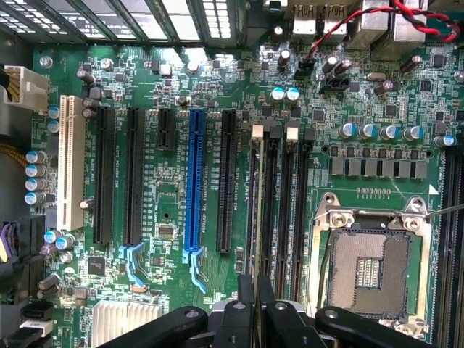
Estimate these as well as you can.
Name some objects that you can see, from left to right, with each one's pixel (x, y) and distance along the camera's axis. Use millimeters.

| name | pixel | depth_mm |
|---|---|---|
| white power connector | [33, 87] | 175 |
| white expansion slot | [72, 133] | 178 |
| black expansion slot | [105, 119] | 183 |
| silver heatsink | [112, 320] | 189 |
| black expansion slot | [135, 135] | 184 |
| black expansion slot | [166, 130] | 182 |
| blue expansion slot | [192, 251] | 182 |
| black expansion slot | [228, 131] | 183 |
| black expansion slot | [251, 203] | 188 |
| black expansion slot | [272, 144] | 176 |
| black expansion slot | [287, 156] | 185 |
| black expansion slot | [302, 168] | 185 |
| green motherboard | [359, 134] | 183 |
| black expansion slot | [449, 314] | 184 |

